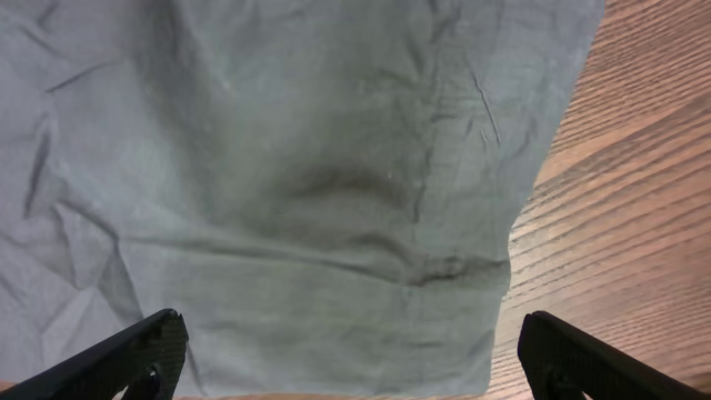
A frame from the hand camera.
[INFO] the cloth at (272, 153) in-plane gripper correction: left: 1.7 in / up: 0.6 in
